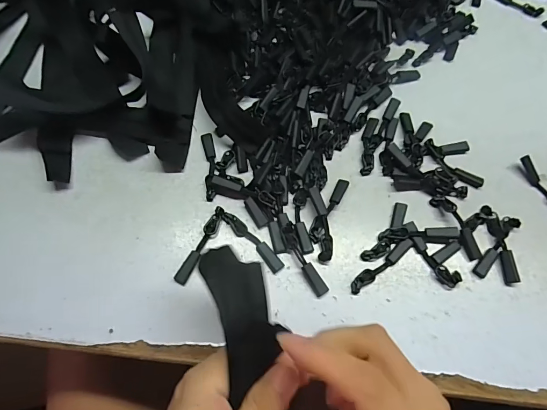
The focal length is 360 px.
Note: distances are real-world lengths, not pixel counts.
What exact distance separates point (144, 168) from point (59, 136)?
7.5 centimetres

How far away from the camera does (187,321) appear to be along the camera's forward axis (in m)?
0.245

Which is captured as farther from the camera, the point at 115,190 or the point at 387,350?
the point at 115,190

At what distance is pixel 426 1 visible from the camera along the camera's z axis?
348mm

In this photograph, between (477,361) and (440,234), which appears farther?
(440,234)

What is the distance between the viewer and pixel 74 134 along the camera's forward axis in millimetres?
299

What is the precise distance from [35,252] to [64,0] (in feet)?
0.757

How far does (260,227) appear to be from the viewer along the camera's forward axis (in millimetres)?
273

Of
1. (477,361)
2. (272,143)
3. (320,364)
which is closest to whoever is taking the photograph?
(320,364)

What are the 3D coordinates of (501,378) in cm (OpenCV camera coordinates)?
(14.9, 11.4, 23.6)

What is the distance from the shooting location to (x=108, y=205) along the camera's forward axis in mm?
278

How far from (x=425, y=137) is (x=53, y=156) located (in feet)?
1.001

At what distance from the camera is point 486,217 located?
278 mm

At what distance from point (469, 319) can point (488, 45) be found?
271mm

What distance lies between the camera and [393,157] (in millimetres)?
294

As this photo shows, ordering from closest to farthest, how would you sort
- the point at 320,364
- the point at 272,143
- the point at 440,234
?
the point at 320,364, the point at 440,234, the point at 272,143

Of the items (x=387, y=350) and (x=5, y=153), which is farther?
(x=5, y=153)

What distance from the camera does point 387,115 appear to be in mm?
310

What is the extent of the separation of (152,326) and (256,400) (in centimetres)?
9.6

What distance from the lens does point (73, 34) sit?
32.9 centimetres

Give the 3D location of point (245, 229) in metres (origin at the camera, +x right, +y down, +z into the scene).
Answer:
(-0.021, 0.018, 0.269)

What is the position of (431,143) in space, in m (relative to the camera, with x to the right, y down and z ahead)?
(0.134, -0.052, 0.304)

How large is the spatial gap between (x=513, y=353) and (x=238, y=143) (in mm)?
249
